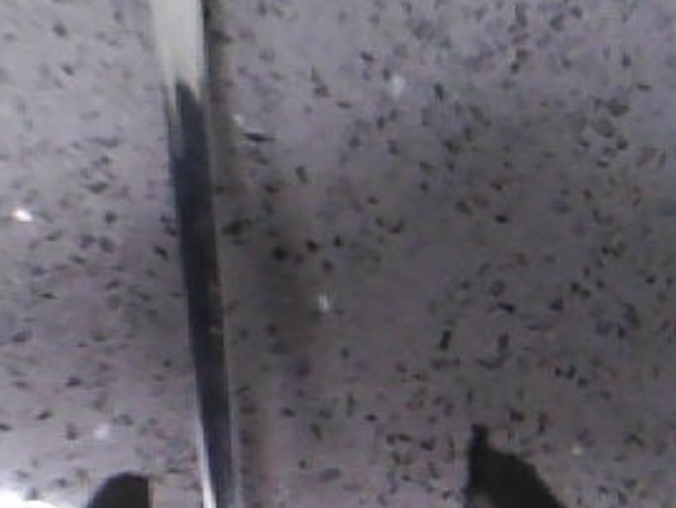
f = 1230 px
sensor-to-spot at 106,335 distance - 8 inches
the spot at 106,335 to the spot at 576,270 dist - 3 inches
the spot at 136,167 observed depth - 8 inches
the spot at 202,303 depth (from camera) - 8 inches
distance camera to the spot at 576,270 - 8 inches
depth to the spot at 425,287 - 8 inches
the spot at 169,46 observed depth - 8 inches
